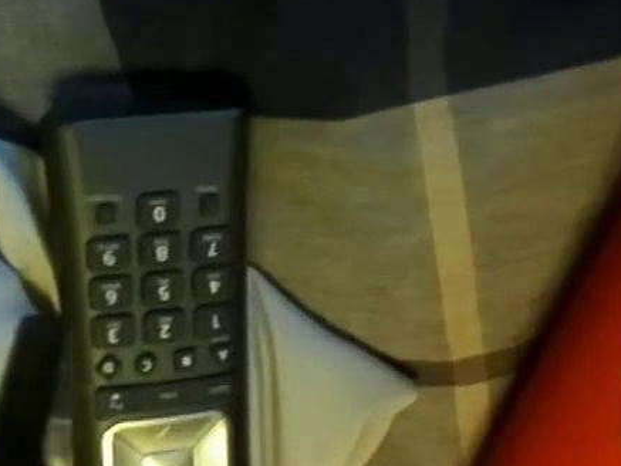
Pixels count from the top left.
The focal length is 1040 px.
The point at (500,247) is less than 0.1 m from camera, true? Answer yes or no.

No

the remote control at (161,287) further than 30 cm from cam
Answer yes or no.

No

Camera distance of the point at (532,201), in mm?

Approximately 275 mm

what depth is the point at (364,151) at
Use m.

Approximately 0.267 m

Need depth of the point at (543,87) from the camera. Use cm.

Approximately 26.1 cm

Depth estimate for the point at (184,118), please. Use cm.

Approximately 25.2 cm

